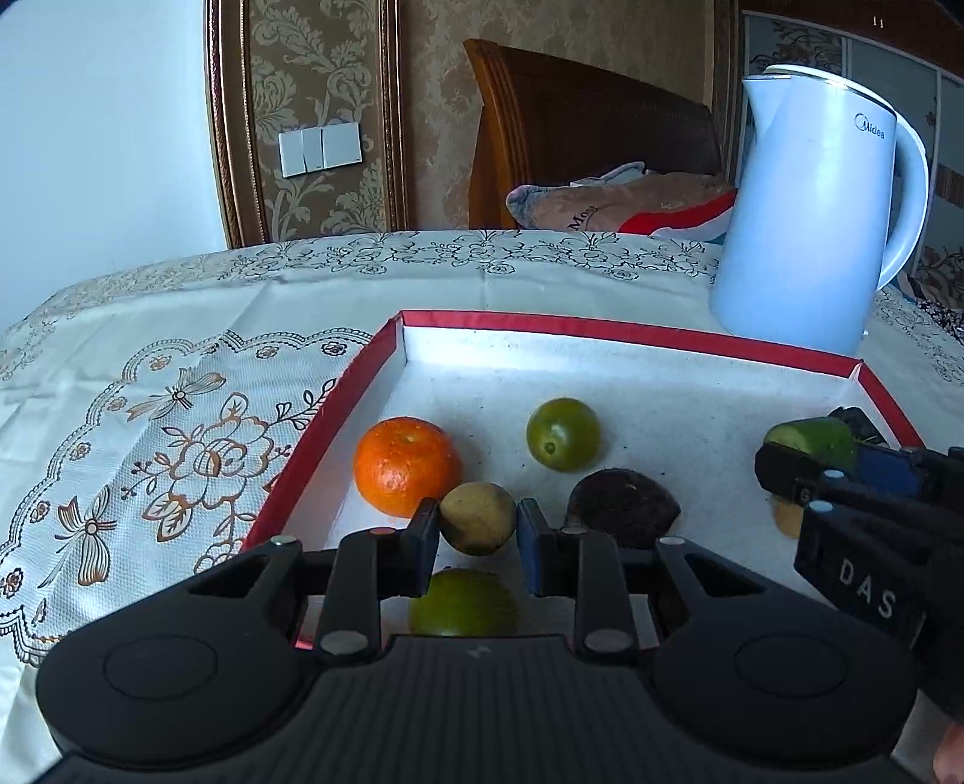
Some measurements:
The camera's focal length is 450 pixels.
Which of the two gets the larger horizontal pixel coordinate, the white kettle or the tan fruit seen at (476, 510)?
the white kettle

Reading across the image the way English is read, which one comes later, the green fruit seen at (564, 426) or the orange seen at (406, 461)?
the green fruit

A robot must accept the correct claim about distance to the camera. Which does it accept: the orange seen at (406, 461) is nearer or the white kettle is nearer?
the orange is nearer

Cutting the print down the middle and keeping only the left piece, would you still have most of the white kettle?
no

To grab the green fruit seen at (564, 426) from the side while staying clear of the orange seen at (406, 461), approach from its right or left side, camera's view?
right

